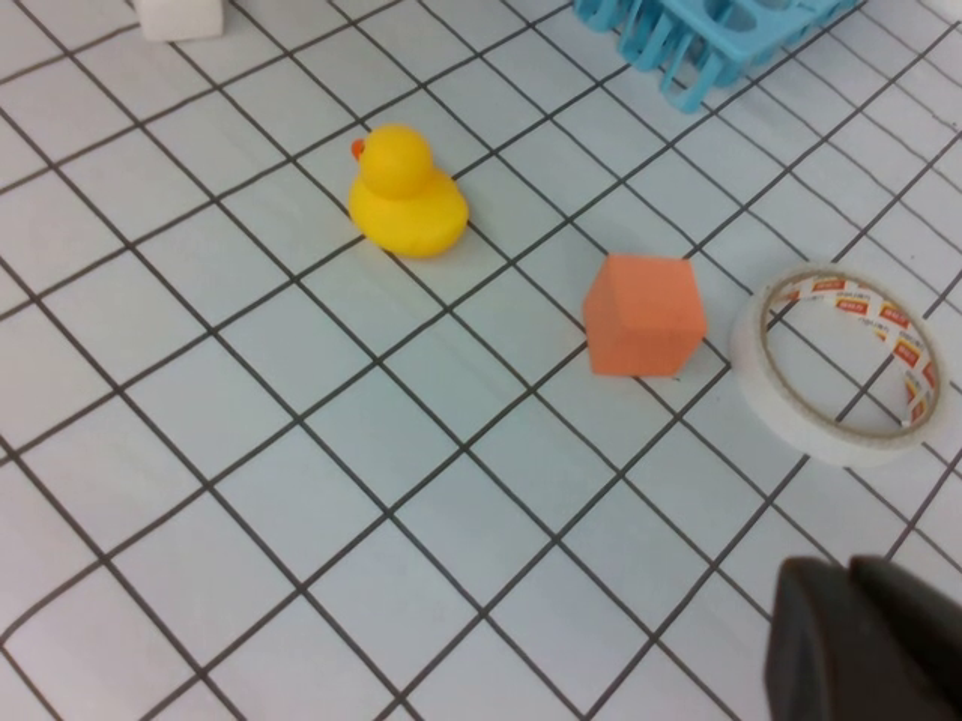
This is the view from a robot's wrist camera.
Question: Would you say the tape at x=853, y=293 is wider than 0.12 m? (yes/no)
Answer: No.

Question: Is the breadth of the yellow duck at x=406, y=203 smaller than 0.03 m? (yes/no)
Answer: No.

Question: open gripper how much for the orange block at x=647, y=323? I need it in m.
Answer: ~0.051 m.

Question: Which one's further back, the tape at x=853, y=293 or the orange block at x=647, y=323?
Answer: The tape.

Question: Work out how far the yellow duck at x=406, y=203 is from the camera's viewpoint. I need it in m.
Answer: ~0.371 m.

Question: Find the distance between the orange block at x=647, y=323 and the tape at x=853, y=293. I need it in m.
Answer: ~0.131 m.

